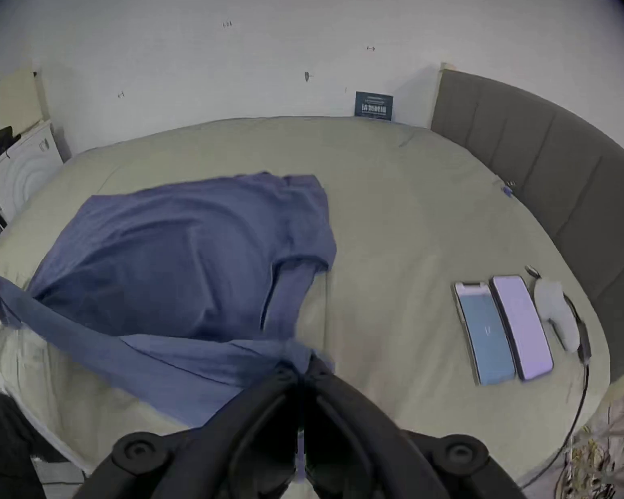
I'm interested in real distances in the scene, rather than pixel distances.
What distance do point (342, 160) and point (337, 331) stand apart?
0.412 meters

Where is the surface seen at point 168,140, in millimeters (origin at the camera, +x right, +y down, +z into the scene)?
(-553, -432, 715)

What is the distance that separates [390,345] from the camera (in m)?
0.225

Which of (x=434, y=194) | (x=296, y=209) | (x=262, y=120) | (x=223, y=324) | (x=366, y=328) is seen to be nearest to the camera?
(x=223, y=324)

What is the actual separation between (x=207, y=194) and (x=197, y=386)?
0.999ft

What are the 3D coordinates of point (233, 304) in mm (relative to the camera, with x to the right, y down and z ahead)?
(-85, 60, 235)

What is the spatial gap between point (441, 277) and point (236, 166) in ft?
1.536

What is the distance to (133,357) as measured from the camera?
0.154 meters

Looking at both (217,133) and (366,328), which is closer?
(366,328)

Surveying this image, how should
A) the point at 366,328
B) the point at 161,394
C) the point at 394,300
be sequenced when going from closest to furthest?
the point at 161,394
the point at 366,328
the point at 394,300

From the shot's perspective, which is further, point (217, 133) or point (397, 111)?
point (397, 111)

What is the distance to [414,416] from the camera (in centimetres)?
17.1

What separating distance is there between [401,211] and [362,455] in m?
0.387

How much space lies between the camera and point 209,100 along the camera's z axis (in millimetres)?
857

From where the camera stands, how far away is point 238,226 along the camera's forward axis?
306 mm

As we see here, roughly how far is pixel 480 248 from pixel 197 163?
648mm

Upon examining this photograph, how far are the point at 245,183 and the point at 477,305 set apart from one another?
1.344 ft

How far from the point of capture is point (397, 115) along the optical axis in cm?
93.4

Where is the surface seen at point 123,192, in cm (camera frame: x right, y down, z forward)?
(-45.3, -14.3, 41.9)

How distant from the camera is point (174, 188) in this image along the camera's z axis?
390 millimetres

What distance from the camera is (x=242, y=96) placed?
2.840 ft

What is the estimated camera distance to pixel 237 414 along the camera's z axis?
0.195ft

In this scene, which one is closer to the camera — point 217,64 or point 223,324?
point 223,324
